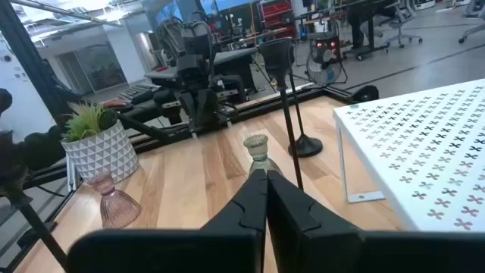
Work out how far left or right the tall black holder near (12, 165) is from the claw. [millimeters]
left by 147 mm
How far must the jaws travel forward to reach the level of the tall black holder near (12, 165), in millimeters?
roughly 34 mm
